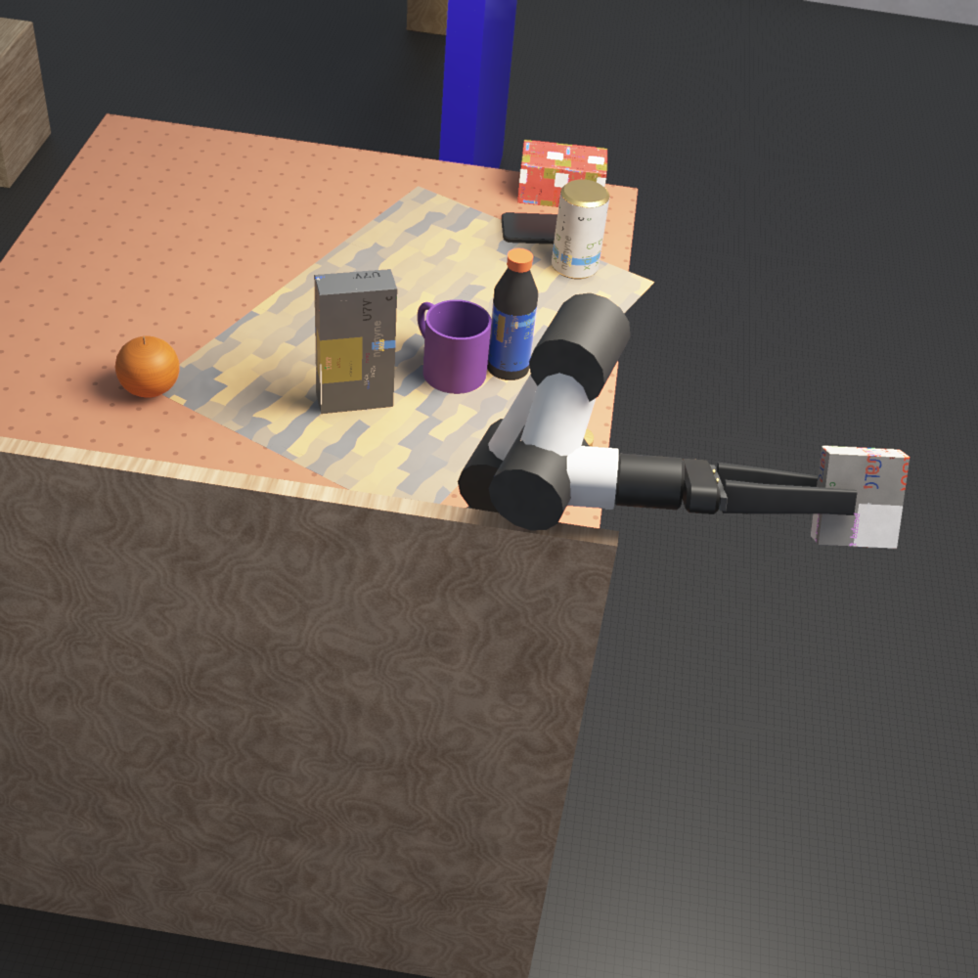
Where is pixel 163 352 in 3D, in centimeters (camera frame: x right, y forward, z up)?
(-38.2, 157.9, 16.0)

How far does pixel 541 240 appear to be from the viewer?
1.908 metres

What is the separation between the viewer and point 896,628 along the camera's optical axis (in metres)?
2.455

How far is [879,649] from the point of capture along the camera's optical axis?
7.924 feet

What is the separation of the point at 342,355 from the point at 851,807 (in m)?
1.178

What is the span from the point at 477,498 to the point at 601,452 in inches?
7.18

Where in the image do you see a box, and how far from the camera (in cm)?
(355, 339), 154.9 cm

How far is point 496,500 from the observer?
1.247 m

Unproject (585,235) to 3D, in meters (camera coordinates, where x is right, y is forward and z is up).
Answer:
(0.129, 1.803, 0.340)

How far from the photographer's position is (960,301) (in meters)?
3.225

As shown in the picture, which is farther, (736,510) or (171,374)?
(171,374)

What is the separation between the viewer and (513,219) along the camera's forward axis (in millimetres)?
1938

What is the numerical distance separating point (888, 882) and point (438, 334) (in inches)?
44.98

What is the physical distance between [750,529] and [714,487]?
57.06 inches

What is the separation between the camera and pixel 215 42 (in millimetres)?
3883

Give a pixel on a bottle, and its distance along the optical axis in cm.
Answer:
(512,318), 162.1 cm

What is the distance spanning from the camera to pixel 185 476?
1289 millimetres

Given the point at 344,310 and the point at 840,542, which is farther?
the point at 344,310

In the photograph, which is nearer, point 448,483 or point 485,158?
point 448,483
